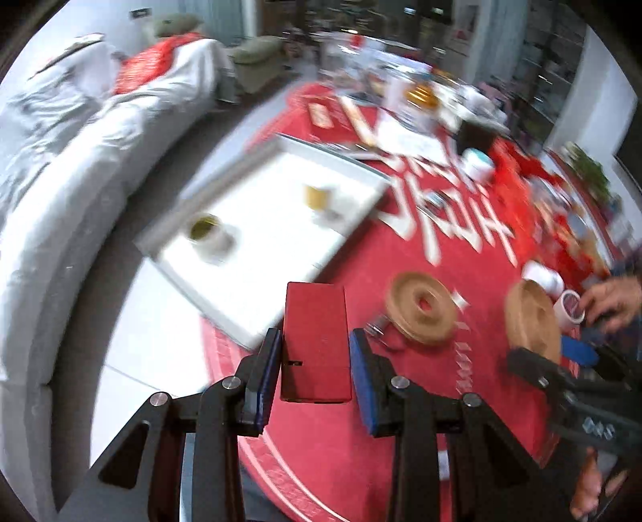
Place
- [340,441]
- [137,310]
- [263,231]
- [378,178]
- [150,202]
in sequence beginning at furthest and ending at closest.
[150,202] → [137,310] → [378,178] → [263,231] → [340,441]

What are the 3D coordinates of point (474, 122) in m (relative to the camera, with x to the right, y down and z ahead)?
(0.346, -0.330, 0.374)

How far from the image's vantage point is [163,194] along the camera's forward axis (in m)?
0.944

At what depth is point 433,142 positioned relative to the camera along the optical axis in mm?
451

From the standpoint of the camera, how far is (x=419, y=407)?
0.061m

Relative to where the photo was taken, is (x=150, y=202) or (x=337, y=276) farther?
(x=150, y=202)

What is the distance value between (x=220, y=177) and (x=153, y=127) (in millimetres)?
797

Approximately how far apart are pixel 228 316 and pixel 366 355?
0.616 feet

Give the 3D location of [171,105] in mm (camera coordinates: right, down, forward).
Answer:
(-632, -746, 760)

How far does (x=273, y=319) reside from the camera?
0.241 meters

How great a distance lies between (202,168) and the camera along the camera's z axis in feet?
3.427

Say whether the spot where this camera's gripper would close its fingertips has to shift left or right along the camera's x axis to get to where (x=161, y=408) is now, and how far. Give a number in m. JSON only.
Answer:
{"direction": "left", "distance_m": 0.047}

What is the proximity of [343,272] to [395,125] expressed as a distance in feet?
1.375

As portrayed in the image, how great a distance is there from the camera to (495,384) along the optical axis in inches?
8.25

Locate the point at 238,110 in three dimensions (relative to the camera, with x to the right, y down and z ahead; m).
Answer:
(-0.545, -1.160, 1.407)

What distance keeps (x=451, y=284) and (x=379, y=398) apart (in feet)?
0.842

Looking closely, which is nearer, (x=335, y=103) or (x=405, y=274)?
(x=405, y=274)

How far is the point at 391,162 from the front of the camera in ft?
1.298

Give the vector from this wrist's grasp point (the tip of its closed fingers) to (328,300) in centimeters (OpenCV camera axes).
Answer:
(0.8, -2.1, 0.2)

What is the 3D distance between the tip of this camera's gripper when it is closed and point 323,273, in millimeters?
140

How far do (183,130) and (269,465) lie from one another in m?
1.361

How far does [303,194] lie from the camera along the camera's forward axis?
335mm

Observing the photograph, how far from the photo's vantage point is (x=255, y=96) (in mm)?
1565

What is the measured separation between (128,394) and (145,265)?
472 mm

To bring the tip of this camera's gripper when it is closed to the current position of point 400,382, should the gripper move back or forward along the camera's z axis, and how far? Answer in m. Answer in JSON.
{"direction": "back", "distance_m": 0.057}

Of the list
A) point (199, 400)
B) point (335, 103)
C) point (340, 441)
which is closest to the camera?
point (199, 400)

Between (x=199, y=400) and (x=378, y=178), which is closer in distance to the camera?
(x=199, y=400)
